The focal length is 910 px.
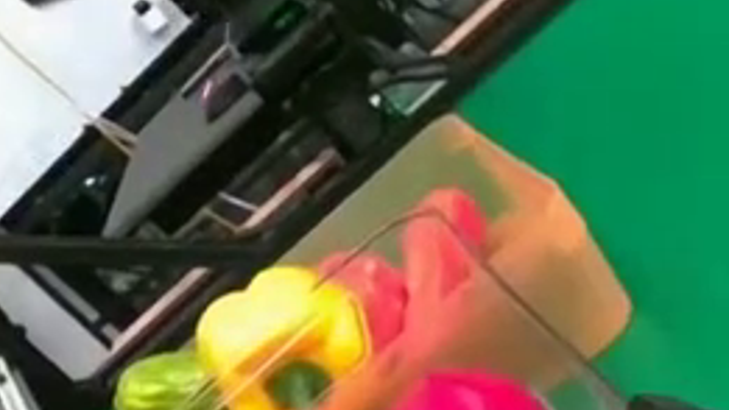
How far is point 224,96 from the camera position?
111.9cm

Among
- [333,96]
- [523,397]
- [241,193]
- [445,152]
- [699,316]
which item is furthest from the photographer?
[241,193]

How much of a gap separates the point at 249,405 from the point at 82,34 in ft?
10.328

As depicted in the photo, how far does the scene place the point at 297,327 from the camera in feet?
1.283

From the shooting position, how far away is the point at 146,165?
1313 mm

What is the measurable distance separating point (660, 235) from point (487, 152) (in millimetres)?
98

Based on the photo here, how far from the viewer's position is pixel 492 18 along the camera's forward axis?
0.816 meters

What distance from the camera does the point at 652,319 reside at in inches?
15.13

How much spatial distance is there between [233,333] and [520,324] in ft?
0.398

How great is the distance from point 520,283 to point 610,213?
0.120 metres

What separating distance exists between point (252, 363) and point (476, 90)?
42.0 centimetres

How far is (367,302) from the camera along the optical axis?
1.330 feet

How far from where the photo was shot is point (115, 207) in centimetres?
123.0

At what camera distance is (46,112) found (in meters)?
3.299

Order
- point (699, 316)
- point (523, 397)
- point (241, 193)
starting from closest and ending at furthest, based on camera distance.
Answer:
point (523, 397), point (699, 316), point (241, 193)

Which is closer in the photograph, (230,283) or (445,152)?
(445,152)

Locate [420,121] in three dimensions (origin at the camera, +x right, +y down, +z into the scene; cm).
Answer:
(4.2, -6.7, 76.0)

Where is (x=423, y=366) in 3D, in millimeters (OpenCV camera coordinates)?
(22, 64, 363)

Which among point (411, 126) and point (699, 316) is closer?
point (699, 316)

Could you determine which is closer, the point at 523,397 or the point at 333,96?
the point at 523,397

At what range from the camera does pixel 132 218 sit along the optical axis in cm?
111.1

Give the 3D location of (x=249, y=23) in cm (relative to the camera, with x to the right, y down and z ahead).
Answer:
(-9.1, -14.0, 71.2)

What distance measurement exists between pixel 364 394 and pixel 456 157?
207mm
